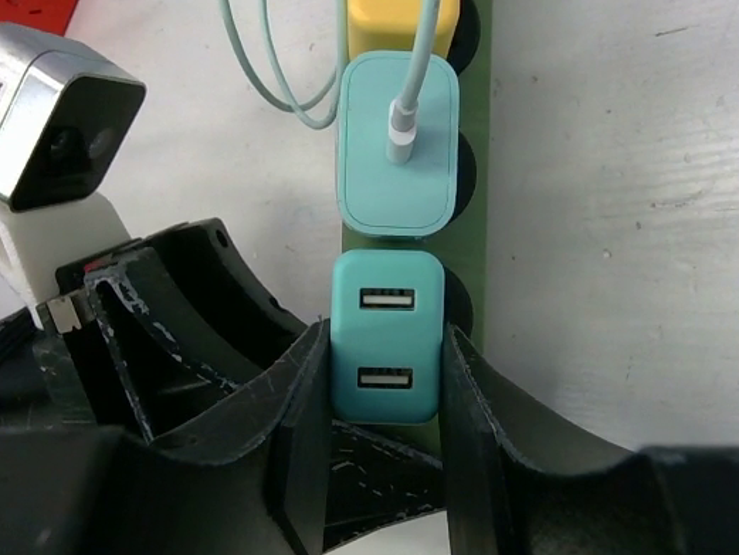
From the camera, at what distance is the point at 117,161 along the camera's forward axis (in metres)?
0.359

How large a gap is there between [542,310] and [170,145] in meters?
0.236

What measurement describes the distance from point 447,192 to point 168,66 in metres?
0.271

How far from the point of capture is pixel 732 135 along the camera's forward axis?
0.172 metres

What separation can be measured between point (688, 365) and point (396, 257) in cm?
11.7

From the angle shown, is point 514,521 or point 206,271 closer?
point 514,521

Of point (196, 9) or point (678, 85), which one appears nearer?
point (678, 85)

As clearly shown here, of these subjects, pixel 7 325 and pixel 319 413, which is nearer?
pixel 319 413

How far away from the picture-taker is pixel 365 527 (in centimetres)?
17.1

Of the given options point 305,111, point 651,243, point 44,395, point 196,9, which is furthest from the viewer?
point 196,9

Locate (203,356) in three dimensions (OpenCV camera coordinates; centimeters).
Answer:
(-4.4, 2.1, 15.1)

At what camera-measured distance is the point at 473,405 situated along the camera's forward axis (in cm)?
9.4

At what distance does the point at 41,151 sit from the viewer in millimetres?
144

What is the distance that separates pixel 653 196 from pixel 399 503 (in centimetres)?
13.1

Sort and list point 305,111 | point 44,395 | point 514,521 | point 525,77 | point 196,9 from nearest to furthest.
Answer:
1. point 514,521
2. point 44,395
3. point 525,77
4. point 305,111
5. point 196,9

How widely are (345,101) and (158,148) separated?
248 mm

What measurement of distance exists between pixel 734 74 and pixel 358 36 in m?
0.127

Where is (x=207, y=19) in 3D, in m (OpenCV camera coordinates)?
(-0.090, -0.145, 0.313)

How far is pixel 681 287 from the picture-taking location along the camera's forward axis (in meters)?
0.180

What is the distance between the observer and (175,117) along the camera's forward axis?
327 millimetres

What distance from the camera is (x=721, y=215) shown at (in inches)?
6.84

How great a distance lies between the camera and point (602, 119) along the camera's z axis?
195 mm

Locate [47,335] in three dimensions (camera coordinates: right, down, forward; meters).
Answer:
(-0.084, 0.015, 0.148)
